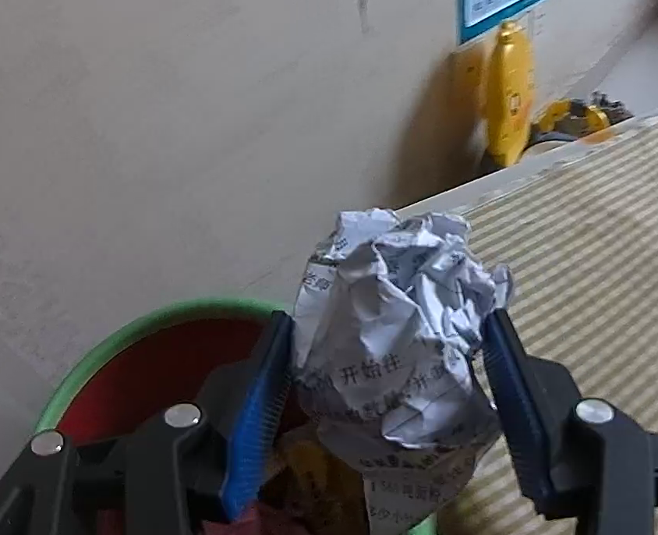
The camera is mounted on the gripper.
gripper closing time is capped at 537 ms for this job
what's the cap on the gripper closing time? 537 ms
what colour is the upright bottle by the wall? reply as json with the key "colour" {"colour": "yellow"}
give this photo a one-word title cleanup
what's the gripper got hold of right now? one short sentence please it's holding a crumpled piece of printed paper.
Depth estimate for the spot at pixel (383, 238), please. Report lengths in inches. 4.3
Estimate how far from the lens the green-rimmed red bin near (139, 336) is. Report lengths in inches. 11.9
